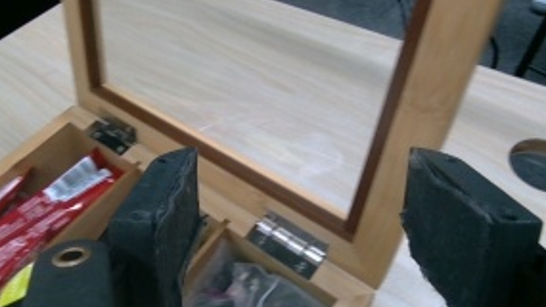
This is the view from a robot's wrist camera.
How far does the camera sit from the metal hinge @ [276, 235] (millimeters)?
Around 209mm.
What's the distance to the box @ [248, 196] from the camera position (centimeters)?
It's 21.5cm away.
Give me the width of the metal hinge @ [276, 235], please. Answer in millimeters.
I'd say 18mm.
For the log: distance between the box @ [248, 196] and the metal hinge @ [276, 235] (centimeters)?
approx 2.4cm
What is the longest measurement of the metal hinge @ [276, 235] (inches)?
Roughly 1.5in.
